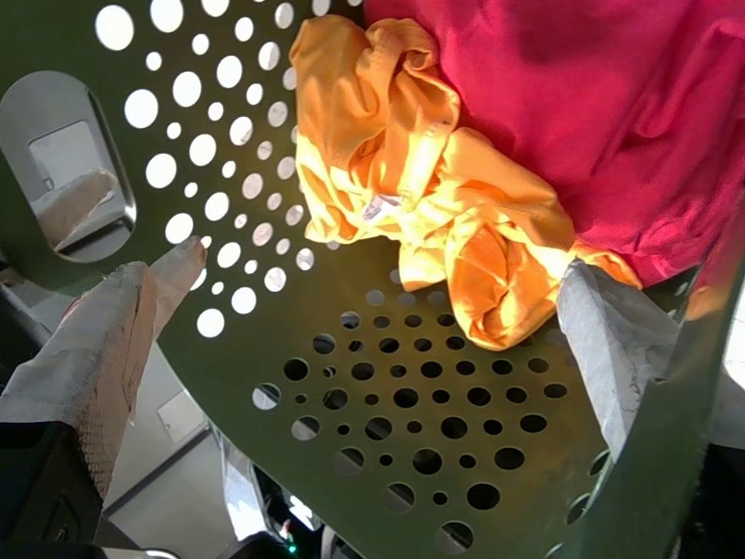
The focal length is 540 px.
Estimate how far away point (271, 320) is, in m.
0.403
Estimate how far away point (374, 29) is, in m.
0.296
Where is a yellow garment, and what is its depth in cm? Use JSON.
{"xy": [412, 166], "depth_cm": 29.7}
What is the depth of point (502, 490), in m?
0.310
